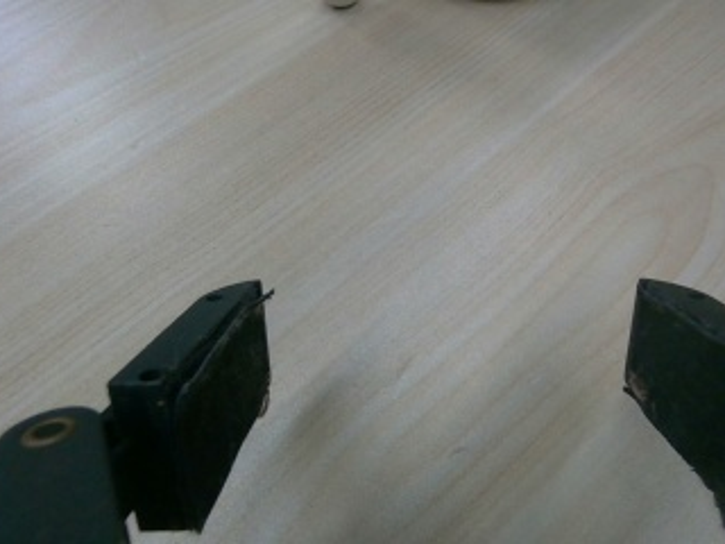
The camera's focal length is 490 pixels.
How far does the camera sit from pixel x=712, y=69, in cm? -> 15.1 cm
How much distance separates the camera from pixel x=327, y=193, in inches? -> 5.8 in
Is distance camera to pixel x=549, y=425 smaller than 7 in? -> yes
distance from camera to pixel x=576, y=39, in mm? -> 164 mm
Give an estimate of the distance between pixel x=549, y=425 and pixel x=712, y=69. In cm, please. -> 13.2 cm
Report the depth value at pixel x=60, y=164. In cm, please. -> 16.7 cm
